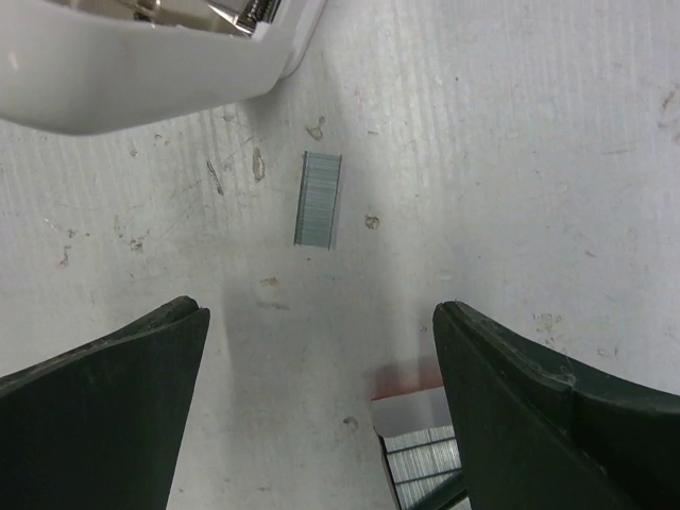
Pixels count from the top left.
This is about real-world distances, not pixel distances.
[request] need distance the point at (209, 183) to the point at (592, 60)
Round it. Write numbers in words.
[reply] Fourteen centimetres
[request] distance from the point at (400, 57) to the point at (266, 324)? Round it. Write numbers in words.
[reply] Eleven centimetres
[request] What is the distance between the point at (358, 315) and the point at (465, 175), measured point to point? Round it. Write numbers in words.
[reply] Six centimetres
